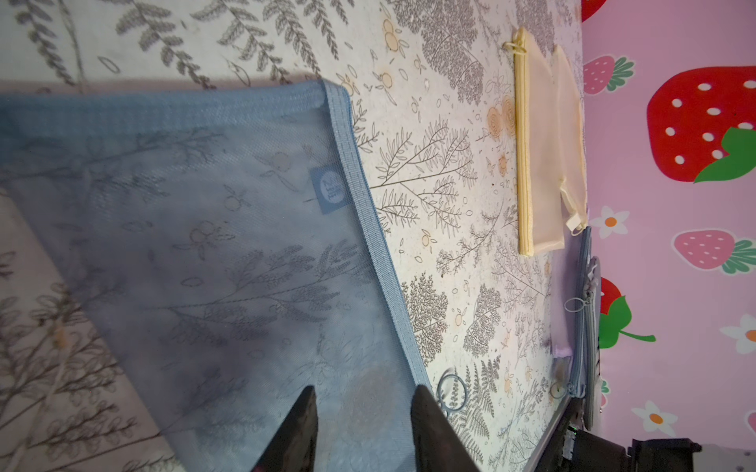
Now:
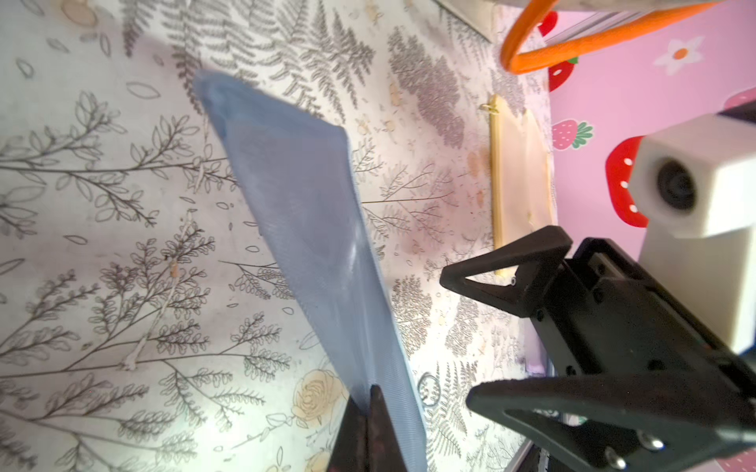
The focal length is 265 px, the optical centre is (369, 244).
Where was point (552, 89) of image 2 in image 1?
[584, 18]
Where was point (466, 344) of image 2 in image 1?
[487, 341]
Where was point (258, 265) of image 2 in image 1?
[204, 302]
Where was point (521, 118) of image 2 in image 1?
[551, 58]
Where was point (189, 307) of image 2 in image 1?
[96, 385]
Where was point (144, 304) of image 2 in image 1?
[12, 399]
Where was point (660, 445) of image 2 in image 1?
out of view
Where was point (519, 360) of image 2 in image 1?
[544, 343]
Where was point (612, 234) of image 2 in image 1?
[651, 191]
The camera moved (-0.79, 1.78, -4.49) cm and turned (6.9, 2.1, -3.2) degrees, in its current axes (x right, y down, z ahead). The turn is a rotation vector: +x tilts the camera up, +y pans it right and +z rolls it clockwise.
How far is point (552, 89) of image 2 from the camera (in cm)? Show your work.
Match in image 1: (584, 18)
Lens distortion: small, but non-square pixels can throw off triangulation
Estimated depth ≈ 64.0 cm
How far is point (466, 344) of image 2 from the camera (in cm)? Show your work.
Match in image 1: (487, 341)
Lens distortion: small
Without the rotation = (487, 341) rotated by (-6.9, -2.1, 3.2) degrees = (475, 384)
Shift in y = 384 - 344 = 40 px
Pixels from centre = 384 - 244 = 140 px
Depth = (focal length × move down - pixels from centre × move ahead) / shift = (265 × 1.78 - 140 × (-4.49)) / 40 = (471.7 - (-628.6)) / 40 = 1100.3 / 40 = 27.5 cm
